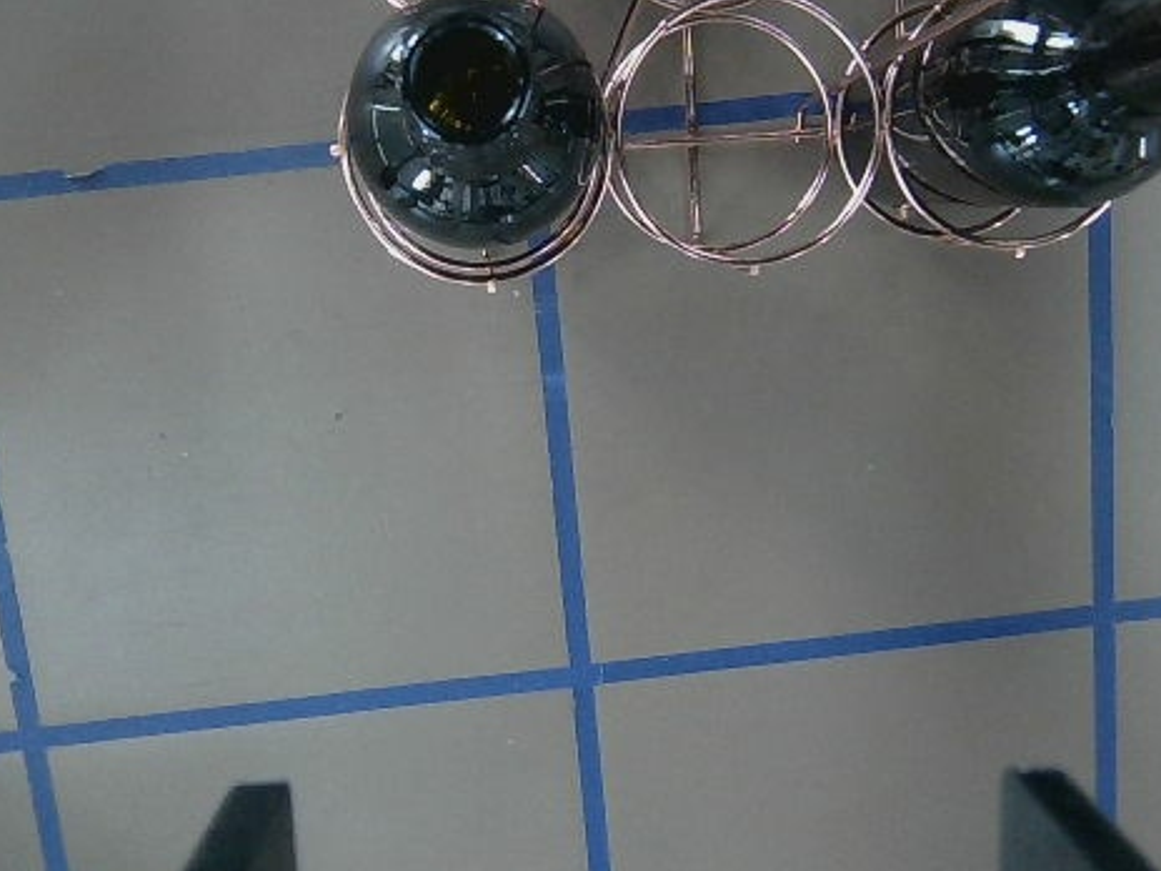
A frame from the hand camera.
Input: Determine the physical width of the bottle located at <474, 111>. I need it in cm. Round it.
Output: 7 cm
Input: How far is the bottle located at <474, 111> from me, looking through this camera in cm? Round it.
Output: 23 cm
